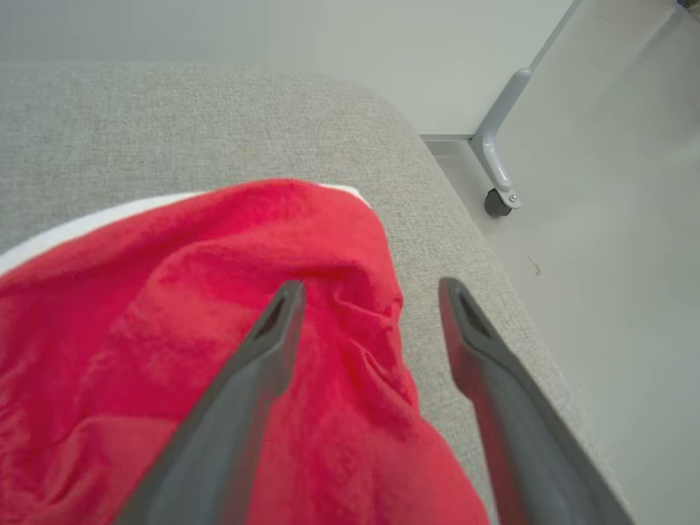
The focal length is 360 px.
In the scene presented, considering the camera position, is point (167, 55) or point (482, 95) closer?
point (167, 55)

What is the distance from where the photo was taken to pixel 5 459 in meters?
0.085

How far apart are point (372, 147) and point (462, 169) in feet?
2.115

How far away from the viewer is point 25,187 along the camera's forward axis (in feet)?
0.539

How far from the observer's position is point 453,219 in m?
0.250

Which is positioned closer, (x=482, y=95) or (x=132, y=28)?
(x=132, y=28)

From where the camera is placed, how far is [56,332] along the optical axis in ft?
0.327

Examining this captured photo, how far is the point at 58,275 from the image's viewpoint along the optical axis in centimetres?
9.7

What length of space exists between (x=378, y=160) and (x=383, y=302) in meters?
0.150

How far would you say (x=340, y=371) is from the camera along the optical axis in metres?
0.129

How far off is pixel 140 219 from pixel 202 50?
492 millimetres

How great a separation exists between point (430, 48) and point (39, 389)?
686 mm

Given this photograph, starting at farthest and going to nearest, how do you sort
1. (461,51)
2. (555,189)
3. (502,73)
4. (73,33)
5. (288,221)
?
(555,189) > (502,73) > (461,51) > (73,33) > (288,221)

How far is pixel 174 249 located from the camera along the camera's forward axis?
0.384 ft

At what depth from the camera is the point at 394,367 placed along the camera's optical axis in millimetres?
130

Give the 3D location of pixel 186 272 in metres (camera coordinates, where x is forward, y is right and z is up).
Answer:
(0.113, -0.051, -0.003)

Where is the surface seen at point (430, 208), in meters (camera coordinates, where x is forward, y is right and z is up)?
(0.246, 0.055, 0.036)

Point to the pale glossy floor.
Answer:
(657, 306)

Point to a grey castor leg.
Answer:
(498, 176)
